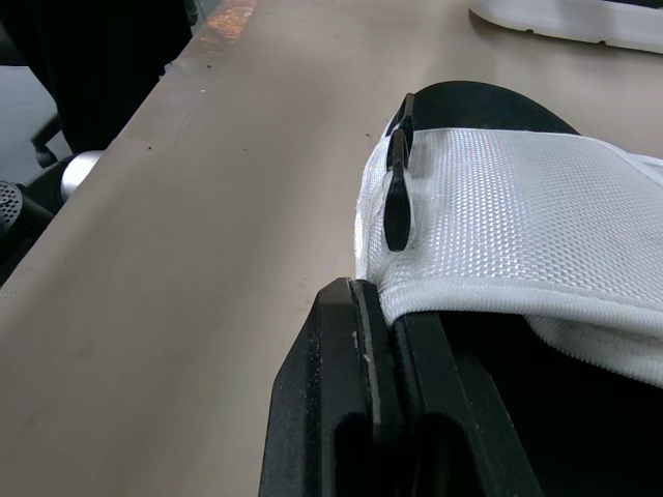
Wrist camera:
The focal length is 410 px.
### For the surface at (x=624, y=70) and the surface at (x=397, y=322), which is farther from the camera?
the surface at (x=624, y=70)

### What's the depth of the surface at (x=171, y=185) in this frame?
171 millimeters

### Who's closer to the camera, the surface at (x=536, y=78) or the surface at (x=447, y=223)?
the surface at (x=447, y=223)

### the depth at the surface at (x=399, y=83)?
225 millimeters

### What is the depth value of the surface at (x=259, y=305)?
140 millimeters

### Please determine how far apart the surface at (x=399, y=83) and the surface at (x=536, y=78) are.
84 millimeters

